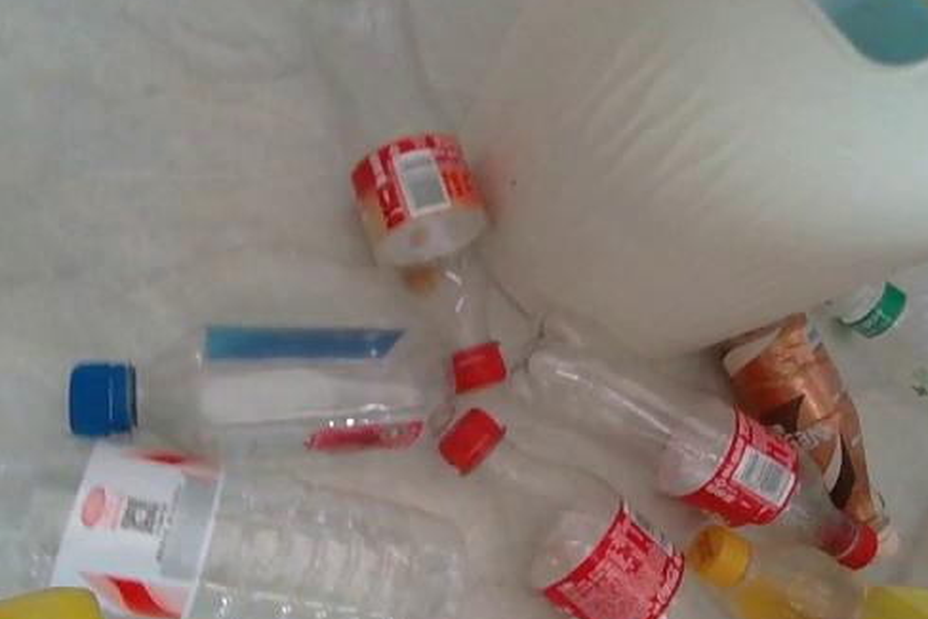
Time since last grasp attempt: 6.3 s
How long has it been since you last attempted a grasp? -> It has been 6.3 seconds since my last grasp attempt.
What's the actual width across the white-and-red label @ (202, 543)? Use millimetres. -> 48 mm
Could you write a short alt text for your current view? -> Assorted plastic bottles strewn across a pale surface.
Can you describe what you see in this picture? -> Several plastic bottles with various caps and labels are lying scattered on a pale surface beside a large off-white object.
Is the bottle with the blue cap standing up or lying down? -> It is lying down on its side.
